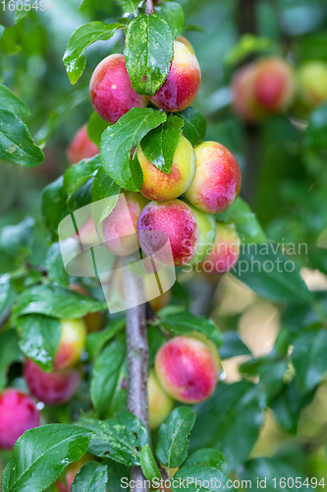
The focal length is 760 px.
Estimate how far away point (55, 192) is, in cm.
44.6
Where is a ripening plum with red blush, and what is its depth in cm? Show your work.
Location: (214, 178)
Opposite edges: (212, 213), (216, 142)
Size in pixels = sqrt((216 - 212)^2 + (213 - 142)^2) = 71 px
True size ≈ 3.6 cm
Depth = focal length * true size / size in pixels = 760 * 3.6 / 71 = 38.5 cm
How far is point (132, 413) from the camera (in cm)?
40.8
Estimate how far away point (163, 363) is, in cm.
44.6
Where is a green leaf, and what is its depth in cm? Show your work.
Location: (56, 302)
Opposite edges: (18, 300), (106, 305)
Size in pixels = sqrt((106 - 18)^2 + (305 - 300)^2) = 88 px
True size ≈ 5.4 cm
Depth = focal length * true size / size in pixels = 760 * 5.4 / 88 = 46.6 cm
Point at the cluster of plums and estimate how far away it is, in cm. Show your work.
Location: (174, 190)
Opposite edges: (123, 56), (199, 269)
Size in pixels = sqrt((199 - 123)^2 + (269 - 56)^2) = 226 px
True size ≈ 11.5 cm
Depth = focal length * true size / size in pixels = 760 * 11.5 / 226 = 38.7 cm
